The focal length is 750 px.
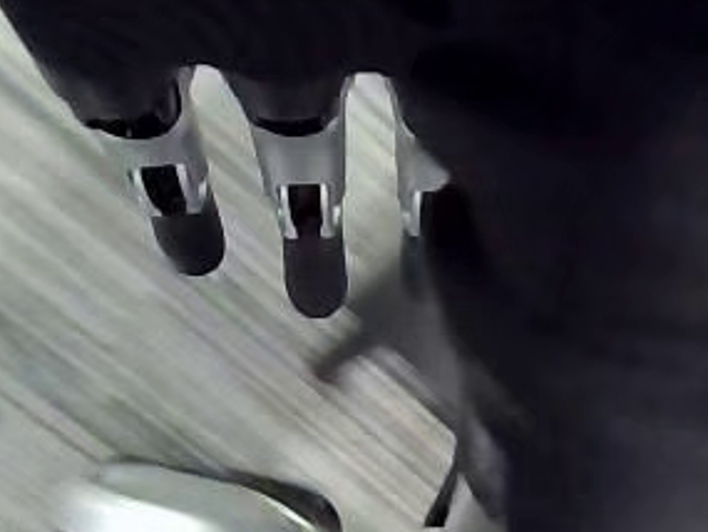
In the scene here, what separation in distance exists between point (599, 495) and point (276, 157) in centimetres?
10.9

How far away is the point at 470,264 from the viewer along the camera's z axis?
7.6 cm

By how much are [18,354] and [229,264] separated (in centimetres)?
17.1

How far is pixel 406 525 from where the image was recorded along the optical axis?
630mm

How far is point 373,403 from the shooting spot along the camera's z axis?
64.3 centimetres

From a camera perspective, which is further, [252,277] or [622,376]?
[252,277]

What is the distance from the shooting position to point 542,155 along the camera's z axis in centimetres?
6.3

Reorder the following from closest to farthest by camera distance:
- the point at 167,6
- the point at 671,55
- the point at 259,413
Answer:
the point at 671,55
the point at 167,6
the point at 259,413

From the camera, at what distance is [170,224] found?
0.175 meters

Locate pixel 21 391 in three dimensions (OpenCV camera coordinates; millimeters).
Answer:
(-243, 94, 555)

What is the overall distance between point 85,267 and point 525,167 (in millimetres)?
569

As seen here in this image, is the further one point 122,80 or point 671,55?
point 122,80

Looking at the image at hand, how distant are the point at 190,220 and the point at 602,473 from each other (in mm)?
122

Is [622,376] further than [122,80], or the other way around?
[122,80]

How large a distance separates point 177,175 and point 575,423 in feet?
0.356

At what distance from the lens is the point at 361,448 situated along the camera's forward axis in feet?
2.069

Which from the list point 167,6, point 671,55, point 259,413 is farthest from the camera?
point 259,413

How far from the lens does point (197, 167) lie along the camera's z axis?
165mm

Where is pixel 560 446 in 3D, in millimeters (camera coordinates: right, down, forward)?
(22, 19, 77)

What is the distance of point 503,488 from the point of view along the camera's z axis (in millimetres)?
87

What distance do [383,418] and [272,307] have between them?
136mm

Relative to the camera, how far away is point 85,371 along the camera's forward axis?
57.3 centimetres

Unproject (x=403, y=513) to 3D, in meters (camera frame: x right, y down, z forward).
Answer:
(0.043, 0.217, 0.631)
